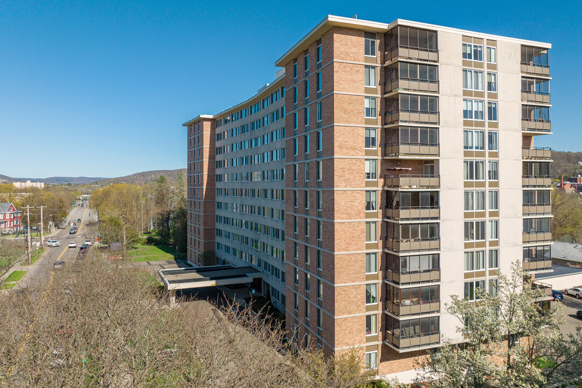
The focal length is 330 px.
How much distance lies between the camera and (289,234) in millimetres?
29188

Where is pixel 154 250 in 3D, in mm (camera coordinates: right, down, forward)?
(-30007, 12488, 73375)

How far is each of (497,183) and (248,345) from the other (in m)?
21.1

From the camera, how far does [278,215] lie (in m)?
36.2

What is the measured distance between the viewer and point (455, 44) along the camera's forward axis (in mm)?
23891

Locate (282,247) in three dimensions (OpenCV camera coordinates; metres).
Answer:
(-0.93, 5.62, 35.00)

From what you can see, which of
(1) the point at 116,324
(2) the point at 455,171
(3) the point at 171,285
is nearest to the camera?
(1) the point at 116,324

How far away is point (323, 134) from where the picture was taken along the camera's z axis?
24.0m

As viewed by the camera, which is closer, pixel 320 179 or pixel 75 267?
pixel 320 179

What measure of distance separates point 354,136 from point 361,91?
3.24 meters

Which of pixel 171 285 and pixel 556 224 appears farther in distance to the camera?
pixel 556 224

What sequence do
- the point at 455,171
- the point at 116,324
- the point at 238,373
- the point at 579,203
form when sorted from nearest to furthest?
the point at 238,373
the point at 116,324
the point at 455,171
the point at 579,203

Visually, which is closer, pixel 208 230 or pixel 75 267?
pixel 75 267

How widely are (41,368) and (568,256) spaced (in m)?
63.6

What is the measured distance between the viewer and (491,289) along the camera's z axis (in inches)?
978

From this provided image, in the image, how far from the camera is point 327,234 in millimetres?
23312

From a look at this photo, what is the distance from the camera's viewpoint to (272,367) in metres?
15.1

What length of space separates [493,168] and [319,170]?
13.0 metres

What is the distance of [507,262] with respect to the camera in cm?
2523

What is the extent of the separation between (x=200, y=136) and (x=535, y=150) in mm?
44960

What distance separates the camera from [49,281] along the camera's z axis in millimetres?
35250

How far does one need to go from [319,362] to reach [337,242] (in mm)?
7368

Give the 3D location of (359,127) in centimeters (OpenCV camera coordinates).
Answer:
(473, -458, 2298)
